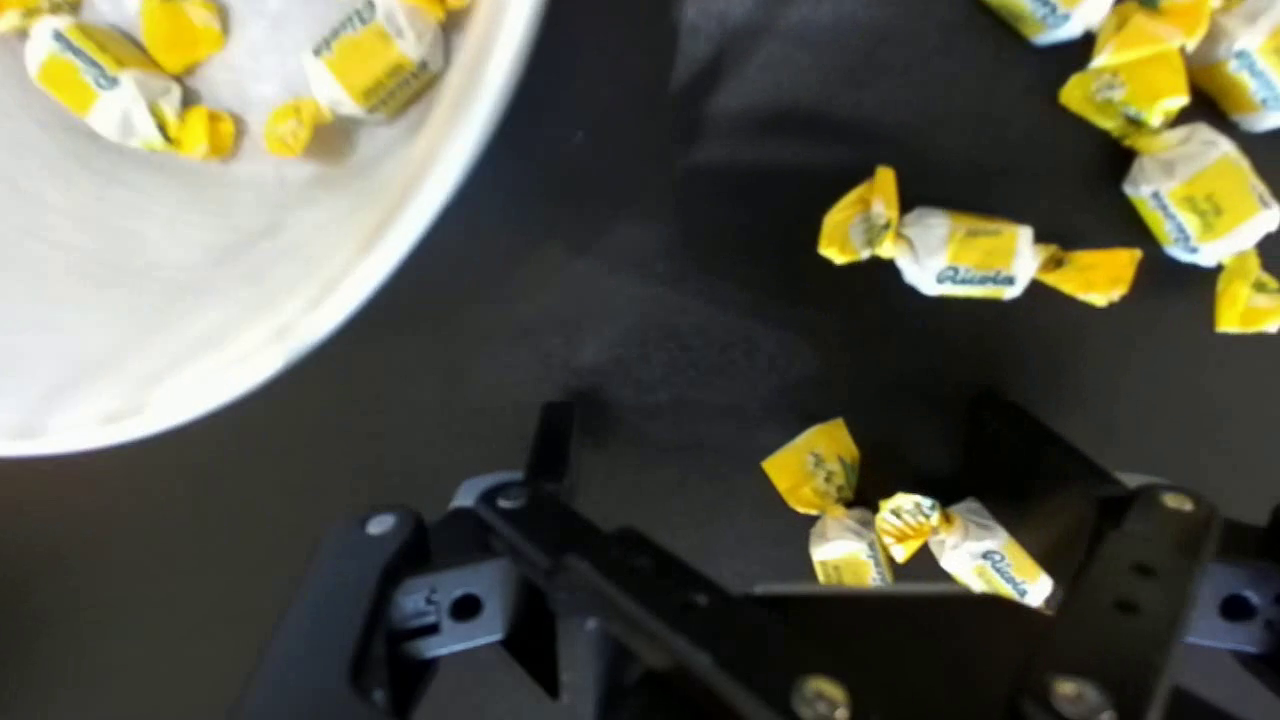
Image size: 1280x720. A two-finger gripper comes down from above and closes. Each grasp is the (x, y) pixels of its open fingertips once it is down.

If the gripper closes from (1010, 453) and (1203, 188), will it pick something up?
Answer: No

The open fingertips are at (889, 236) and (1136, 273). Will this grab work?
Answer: No

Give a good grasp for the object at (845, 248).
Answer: [[919, 342], [1000, 156]]

